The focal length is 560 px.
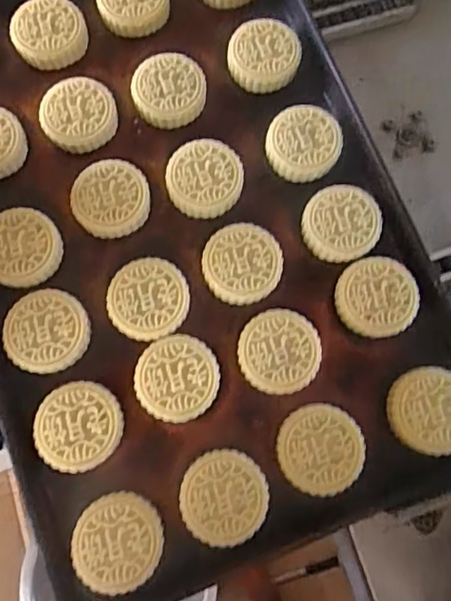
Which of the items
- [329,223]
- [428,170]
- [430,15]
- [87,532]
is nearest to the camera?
[87,532]

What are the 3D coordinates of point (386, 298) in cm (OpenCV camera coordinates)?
(14.6, -0.3, 50.8)

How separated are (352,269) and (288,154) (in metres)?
0.124

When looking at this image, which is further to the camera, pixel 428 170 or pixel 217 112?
pixel 428 170

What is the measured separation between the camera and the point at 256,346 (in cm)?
49.6

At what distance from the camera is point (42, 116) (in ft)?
1.720

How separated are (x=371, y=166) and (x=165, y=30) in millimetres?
255

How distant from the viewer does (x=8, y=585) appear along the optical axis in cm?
63.7

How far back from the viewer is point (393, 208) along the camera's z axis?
52.5 centimetres

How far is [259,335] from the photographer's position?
497 mm

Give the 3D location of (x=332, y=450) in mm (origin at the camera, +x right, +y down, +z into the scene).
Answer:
(90, 125, 481)

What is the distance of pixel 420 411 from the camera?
48.8 centimetres

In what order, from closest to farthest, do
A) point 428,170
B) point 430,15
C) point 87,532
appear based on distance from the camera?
point 87,532 < point 430,15 < point 428,170

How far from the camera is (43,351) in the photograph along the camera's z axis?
0.488 metres

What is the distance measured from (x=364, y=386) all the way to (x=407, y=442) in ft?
0.191

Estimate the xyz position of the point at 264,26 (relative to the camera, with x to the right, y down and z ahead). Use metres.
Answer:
(0.040, -0.277, 0.543)

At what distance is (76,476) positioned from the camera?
0.490 m

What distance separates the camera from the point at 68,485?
0.491 m

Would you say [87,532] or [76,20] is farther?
[76,20]

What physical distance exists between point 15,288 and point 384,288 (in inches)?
13.19

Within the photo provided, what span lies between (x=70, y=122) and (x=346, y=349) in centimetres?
33.7

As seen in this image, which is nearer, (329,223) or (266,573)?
(329,223)
